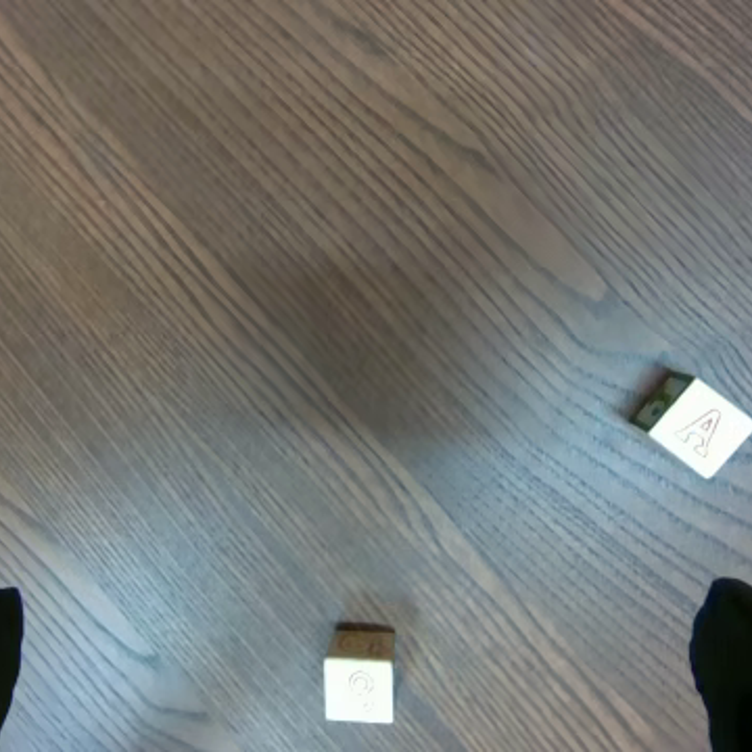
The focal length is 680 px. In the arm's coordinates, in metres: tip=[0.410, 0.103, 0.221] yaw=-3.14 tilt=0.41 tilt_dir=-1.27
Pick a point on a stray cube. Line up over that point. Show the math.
Stray cube: at (358, 665)
Going straight down, the gripper lands at: (390, 419)
Gap right in the picture ≈ -0.011 m
Gap up in the picture ≈ -0.107 m
Picture right, in the arm's axes = (cos(yaw), sin(yaw)) = (cos(-3.14), sin(-3.14)) = (-1.000, -0.002)
Picture up, in the arm's axes = (-sin(yaw), cos(yaw)) = (0.002, -1.000)
Move = gap right × picture right + gap up × picture up = -0.011 × (-1.000, -0.002) + (-0.107) × (0.002, -1.000) = (0.011, 0.107) m
New position = tip + move = (0.410, 0.103) + (0.011, 0.107) = (0.421, 0.210) m
Distance to move = √(0.011² + 0.107²) = 0.108 m
Lined up to begin with (within 0.02 m)? 0.108 ≥ 0.02, so no
